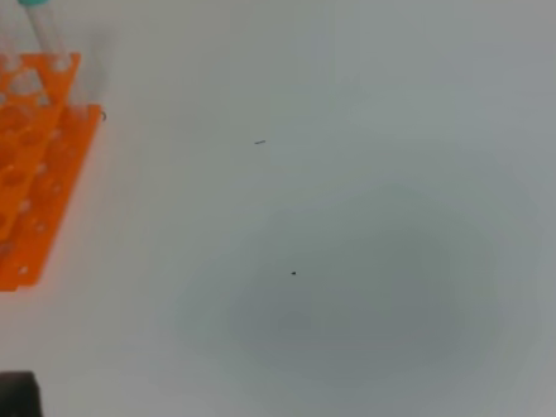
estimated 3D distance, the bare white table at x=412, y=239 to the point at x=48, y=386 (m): 0.193
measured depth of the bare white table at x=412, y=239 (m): 0.404
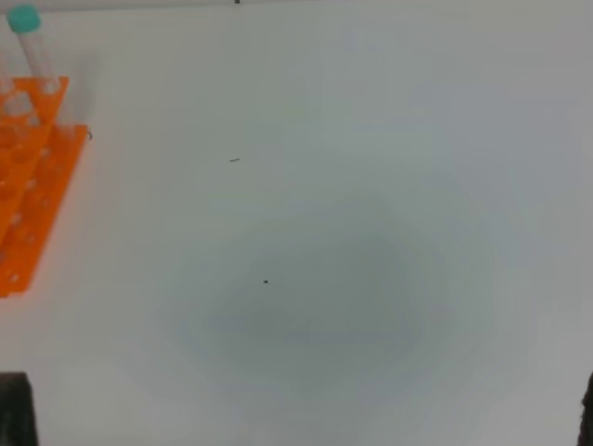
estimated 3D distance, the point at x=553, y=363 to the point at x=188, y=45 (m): 0.346
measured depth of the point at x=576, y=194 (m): 0.439
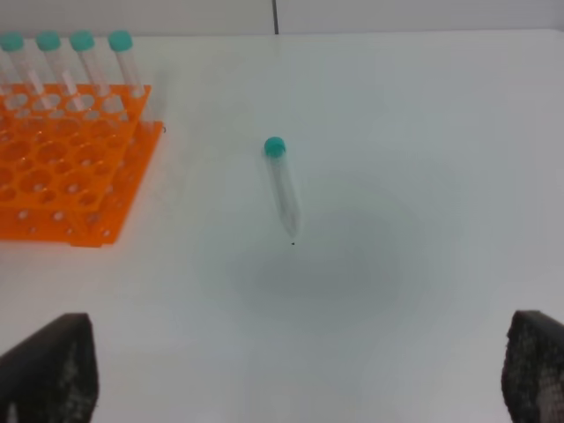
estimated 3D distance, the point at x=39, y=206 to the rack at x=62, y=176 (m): 0.028
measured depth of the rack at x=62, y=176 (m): 0.381
